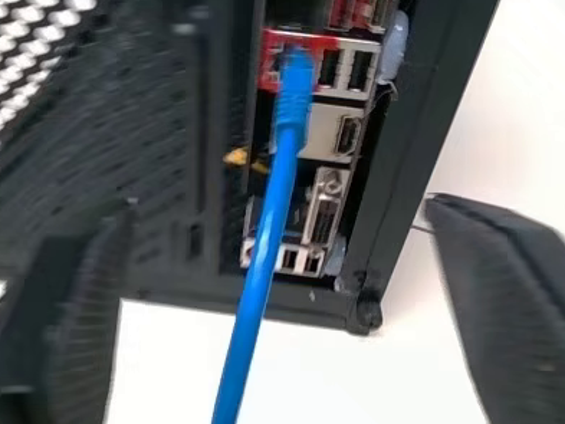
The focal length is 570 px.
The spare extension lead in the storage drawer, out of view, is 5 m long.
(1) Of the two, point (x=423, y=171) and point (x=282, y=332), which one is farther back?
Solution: Point (x=282, y=332) is further.
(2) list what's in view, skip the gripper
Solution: Blue cable, black computer case, panel of ports, white surface
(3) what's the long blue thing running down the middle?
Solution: It's a blue network-style cable plugged into a port.
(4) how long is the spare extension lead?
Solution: The spare extension lead is 5 m long.
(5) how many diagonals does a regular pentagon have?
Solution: A regular pentagon has five diagonals.
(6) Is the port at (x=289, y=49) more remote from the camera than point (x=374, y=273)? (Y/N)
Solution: N
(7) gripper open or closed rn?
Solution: The gripper is open, with its fingers spread well apart.
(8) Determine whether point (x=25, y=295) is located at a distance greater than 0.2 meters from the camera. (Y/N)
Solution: N
